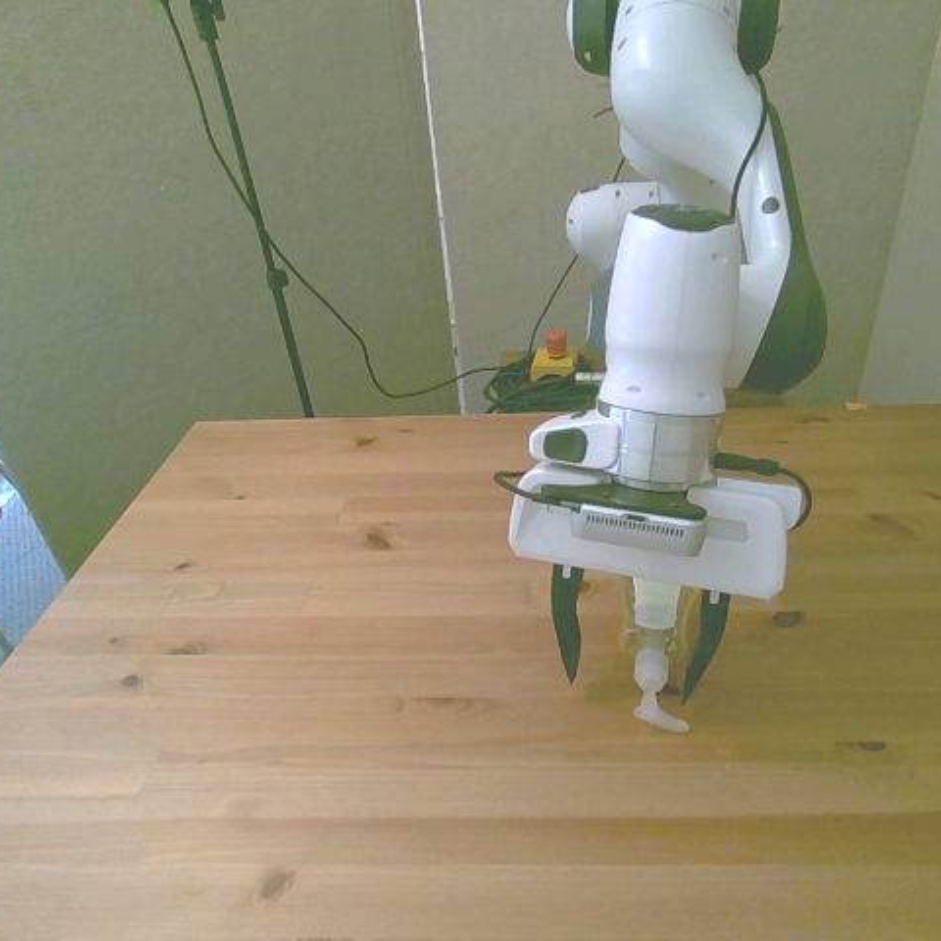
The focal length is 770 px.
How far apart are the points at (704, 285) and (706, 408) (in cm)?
7.9
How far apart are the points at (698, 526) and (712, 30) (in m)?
0.403
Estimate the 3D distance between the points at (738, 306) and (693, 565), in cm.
17.8
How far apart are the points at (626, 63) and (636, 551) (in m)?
0.401
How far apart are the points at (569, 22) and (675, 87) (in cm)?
23.3
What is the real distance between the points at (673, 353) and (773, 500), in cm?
12.2
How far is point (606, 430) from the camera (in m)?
0.513
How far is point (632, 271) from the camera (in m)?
0.489
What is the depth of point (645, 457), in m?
0.504
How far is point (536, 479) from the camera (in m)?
0.549
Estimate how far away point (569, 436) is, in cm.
52.6
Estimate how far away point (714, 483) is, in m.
0.527
